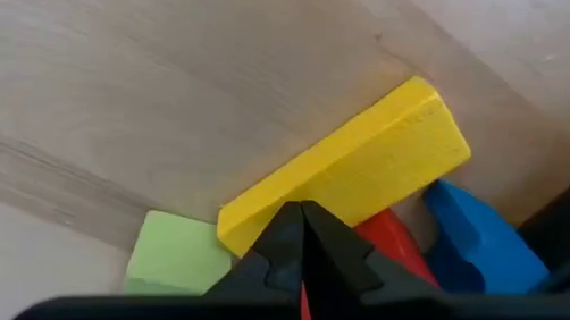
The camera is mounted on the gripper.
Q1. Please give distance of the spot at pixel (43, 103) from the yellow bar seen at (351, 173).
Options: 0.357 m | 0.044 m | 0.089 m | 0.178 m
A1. 0.089 m

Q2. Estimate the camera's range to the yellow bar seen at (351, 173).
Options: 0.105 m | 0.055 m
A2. 0.105 m

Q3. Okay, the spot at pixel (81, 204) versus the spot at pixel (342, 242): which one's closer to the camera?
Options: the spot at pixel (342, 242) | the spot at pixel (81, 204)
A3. the spot at pixel (342, 242)

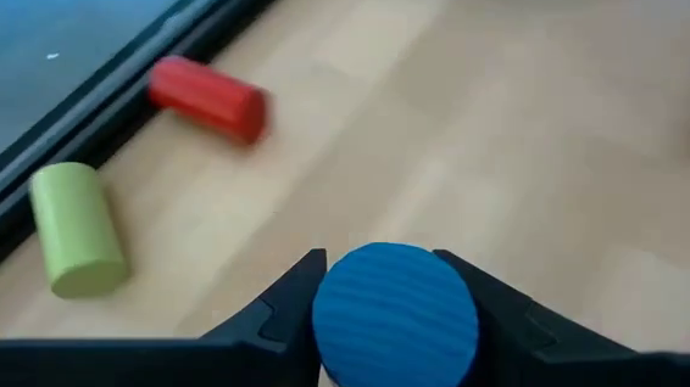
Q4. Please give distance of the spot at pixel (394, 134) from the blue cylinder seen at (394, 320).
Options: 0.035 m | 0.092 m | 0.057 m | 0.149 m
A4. 0.149 m

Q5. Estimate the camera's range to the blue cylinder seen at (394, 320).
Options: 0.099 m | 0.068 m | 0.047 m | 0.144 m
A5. 0.068 m

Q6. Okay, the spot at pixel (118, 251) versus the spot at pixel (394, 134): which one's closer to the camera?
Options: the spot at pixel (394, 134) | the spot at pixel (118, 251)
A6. the spot at pixel (118, 251)

